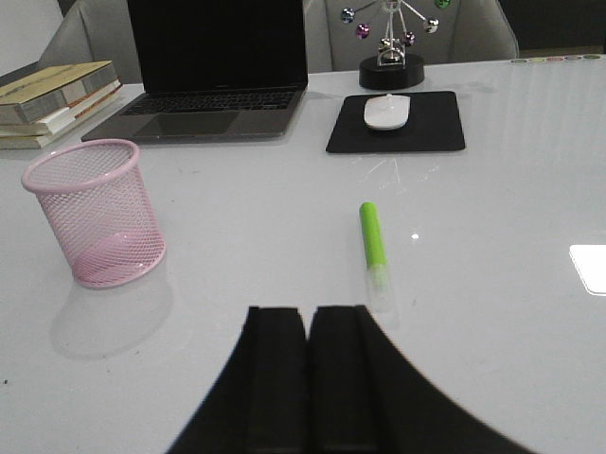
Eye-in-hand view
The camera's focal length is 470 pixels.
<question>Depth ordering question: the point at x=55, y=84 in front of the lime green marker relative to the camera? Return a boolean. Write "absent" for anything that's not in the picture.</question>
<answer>false</answer>
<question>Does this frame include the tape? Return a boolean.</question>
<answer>false</answer>
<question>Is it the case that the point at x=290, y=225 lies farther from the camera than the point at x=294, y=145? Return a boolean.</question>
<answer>false</answer>
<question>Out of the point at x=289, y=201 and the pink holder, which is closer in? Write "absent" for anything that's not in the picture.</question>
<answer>the pink holder</answer>
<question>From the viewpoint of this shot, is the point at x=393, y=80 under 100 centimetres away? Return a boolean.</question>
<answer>true</answer>
